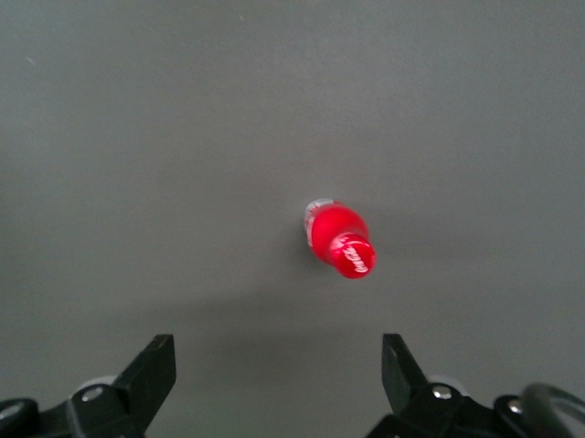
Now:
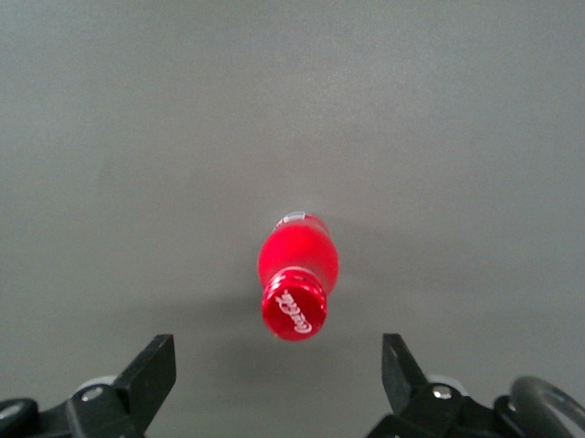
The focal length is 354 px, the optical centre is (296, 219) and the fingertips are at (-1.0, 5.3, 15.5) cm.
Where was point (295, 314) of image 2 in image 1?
[356, 260]
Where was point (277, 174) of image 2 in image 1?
[305, 171]
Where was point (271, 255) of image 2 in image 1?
[322, 227]
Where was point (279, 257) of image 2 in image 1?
[330, 228]
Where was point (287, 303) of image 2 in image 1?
[351, 253]
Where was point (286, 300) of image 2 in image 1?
[350, 251]
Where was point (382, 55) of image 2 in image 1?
[387, 72]
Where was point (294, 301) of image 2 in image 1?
[356, 252]
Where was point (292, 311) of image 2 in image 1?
[354, 258]
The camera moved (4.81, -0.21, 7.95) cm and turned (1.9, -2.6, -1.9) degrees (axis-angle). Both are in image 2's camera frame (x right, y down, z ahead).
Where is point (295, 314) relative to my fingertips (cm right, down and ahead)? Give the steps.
Match in image 1: (356, 260)
Lens distortion: small
Without the rotation = (356, 260) rotated by (-1.9, 2.6, 1.9) degrees = (371, 275)
Parallax in x = 371 - 295 = 76 px
Pixels from centre = 371 - 296 = 75 px
Depth = (focal length * move right - pixels from centre * move ahead) / parallax = (354 * 4.81 - 75 * 7.95) / 76 = (1702.74 - 596.25) / 76 = 1106.49 / 76 = 14.6 cm
Right of the camera = (x - centre x) * depth / focal length = (295 - 296) * 14.6 / 354 = 0.0 cm
Down from the camera = (y - centre y) * depth / focal length = (314 - 219) * 14.6 / 354 = 3.9 cm
Offset = (right, down, depth) - fingertips = (0.0, 3.9, 14.6) - (-1.0, 5.3, 15.5) = (1.0, -1.4, -0.9) cm
Would closing now pinch that exact spot? maybe
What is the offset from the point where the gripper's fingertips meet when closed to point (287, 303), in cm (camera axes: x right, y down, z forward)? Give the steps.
Match in image 1: (351, 253)
Lens distortion: small
Without the rotation = (351, 253) rotated by (-1.9, 2.6, 1.9) degrees = (366, 267)
Parallax in x = 366 - 287 = 79 px
Pixels from centre = 366 - 296 = 70 px
Depth = (focal length * move right - pixels from centre * move ahead) / parallax = (354 * 4.81 - 70 * 7.95) / 79 = (1702.74 - 556.5) / 79 = 1146.24 / 79 = 14.5 cm
Right of the camera = (x - centre x) * depth / focal length = (287 - 296) * 14.5 / 354 = -0.4 cm
Down from the camera = (y - centre y) * depth / focal length = (303 - 219) * 14.5 / 354 = 3.4 cm
Offset = (right, down, depth) - fingertips = (-0.4, 3.4, 14.5) - (-1.0, 5.3, 15.5) = (0.6, -1.9, -1.0) cm
Would closing now pinch that exact spot? no
